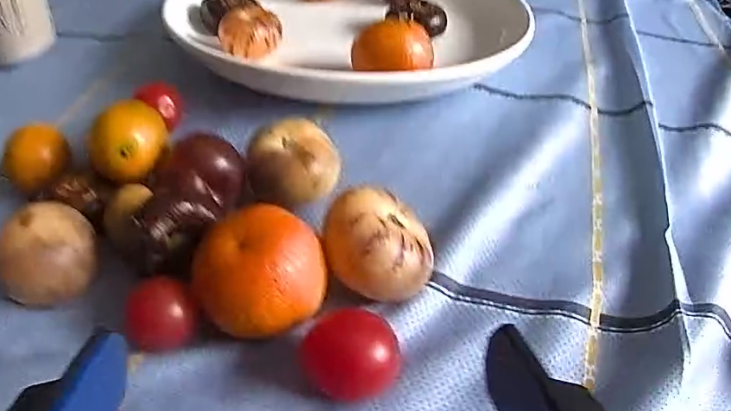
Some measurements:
Prompt: With y measured downward from the top of the image, whose center has the lower y number, the orange @ x=259, y=278 or the tan fruit @ x=293, y=157?
(a) the orange (b) the tan fruit
Response: (b)

Prompt: If the picture loses rows of pixels from its top, does the orange @ x=259, y=278 outlast the tan fruit @ x=293, y=157?
(a) yes (b) no
Response: (a)

